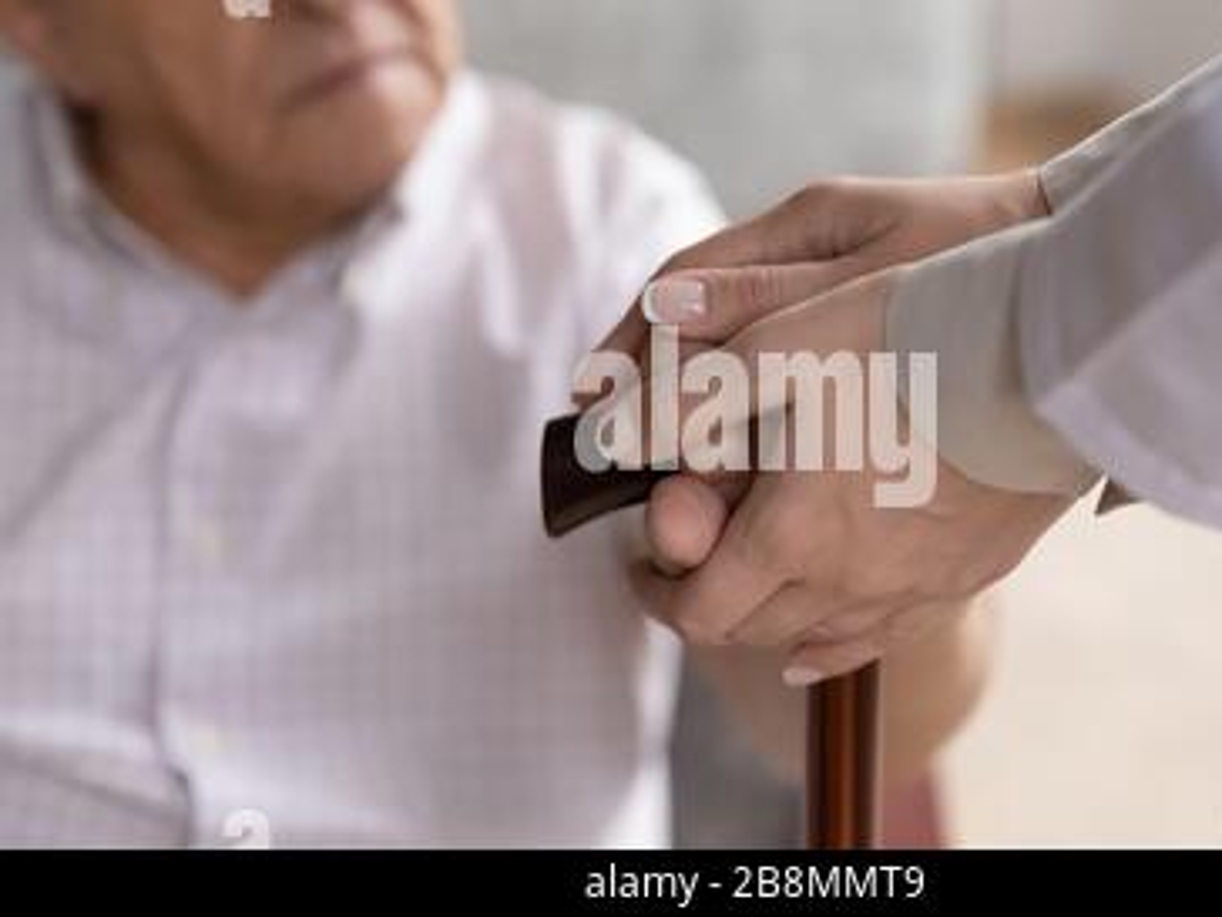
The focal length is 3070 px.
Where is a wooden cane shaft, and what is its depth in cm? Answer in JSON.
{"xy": [844, 764], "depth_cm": 107.4}
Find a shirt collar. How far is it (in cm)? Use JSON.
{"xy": [344, 246], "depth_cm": 132.7}
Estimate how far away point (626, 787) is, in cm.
129.1
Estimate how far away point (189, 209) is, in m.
1.348
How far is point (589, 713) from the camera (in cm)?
128.1
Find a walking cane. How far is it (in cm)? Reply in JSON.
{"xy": [827, 700], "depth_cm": 106.8}
